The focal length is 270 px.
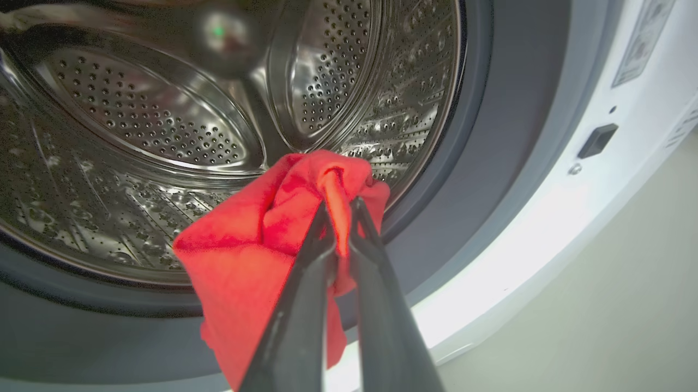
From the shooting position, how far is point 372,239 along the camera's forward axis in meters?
0.09

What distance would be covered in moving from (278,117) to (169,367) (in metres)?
0.41

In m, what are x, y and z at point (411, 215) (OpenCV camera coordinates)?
(0.060, 0.025, 0.252)

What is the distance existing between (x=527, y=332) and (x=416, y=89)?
535 mm

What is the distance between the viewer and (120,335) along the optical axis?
170 mm

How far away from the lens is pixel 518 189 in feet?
0.57

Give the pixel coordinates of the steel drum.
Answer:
(137, 119)

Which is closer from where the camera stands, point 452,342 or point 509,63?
point 509,63

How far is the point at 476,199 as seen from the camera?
0.652 feet

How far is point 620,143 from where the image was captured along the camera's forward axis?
0.18 meters

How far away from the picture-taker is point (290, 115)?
20.16 inches

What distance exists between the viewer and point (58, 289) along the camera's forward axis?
0.517ft

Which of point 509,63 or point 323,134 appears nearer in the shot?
point 509,63

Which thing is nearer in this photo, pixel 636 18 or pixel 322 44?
pixel 636 18

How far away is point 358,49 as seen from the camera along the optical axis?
49.2 cm

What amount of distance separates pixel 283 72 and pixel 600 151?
0.43 metres

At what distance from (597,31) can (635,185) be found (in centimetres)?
16.8

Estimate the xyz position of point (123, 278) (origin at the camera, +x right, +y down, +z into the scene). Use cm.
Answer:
(-17.2, 6.9, 20.4)
